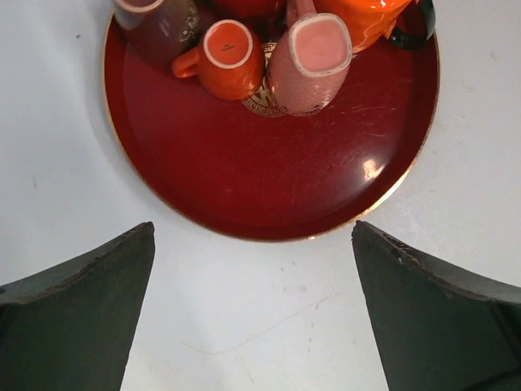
**Question:** Should a planner that only sees the right half of the picture be able to grasp the brown cup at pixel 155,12?
**Answer:** No.

**Question:** Picture this frame reflected across its vertical center line. On which side of the red mug at pixel 256,3, left or right, does the large orange mug at pixel 370,7 land?
**Answer:** Left.

**Question:** If the robot exchanged the positions of the red mug at pixel 256,3 and the large orange mug at pixel 370,7, would the red mug at pixel 256,3 appear on the right or left of the large orange mug at pixel 370,7?
**Answer:** Right.

